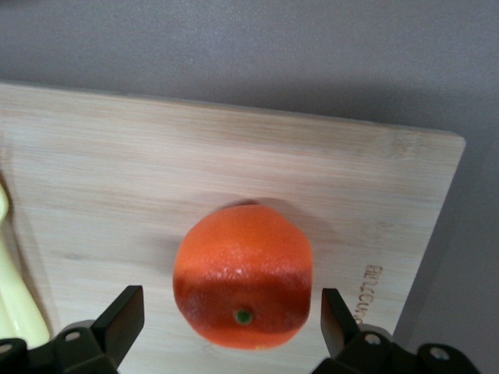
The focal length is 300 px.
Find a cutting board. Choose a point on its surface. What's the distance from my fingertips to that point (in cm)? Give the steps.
Where the fingertips would meet: pixel (232, 304), depth ≈ 16.4 cm
Cutting board: pixel (110, 175), depth ≈ 17.5 cm
Ahead = object depth − fingertip depth = 17.5 − 16.4 = 1.1 cm
Right of the fingertips ≈ -7.2 cm
Down from the fingertips ≈ -7.1 cm
Distance = √(ahead² + right² + down²) = √(1.1² + (-7.2)² + (-7.1)²) = 10.2 cm
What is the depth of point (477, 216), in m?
0.185
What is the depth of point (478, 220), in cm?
18.6
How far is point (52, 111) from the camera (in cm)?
16.4
